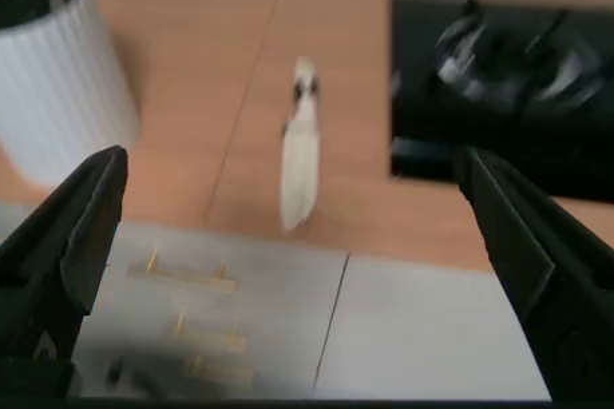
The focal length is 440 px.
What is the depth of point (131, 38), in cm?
69.4
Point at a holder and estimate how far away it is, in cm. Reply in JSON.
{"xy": [36, 62], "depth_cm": 37.0}
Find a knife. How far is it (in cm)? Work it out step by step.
Position in the image: (298, 157)
Edges: (283, 144), (320, 146)
Size in pixels = √((320 - 283)² + (146 - 144)²) = 37 px
Physical size ≈ 4.4 cm
Distance from the camera = focal length · physical size / size in pixels = 440 · 4.4 / 37 = 52.3 cm
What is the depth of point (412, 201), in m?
0.469
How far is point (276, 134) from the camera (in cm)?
54.1
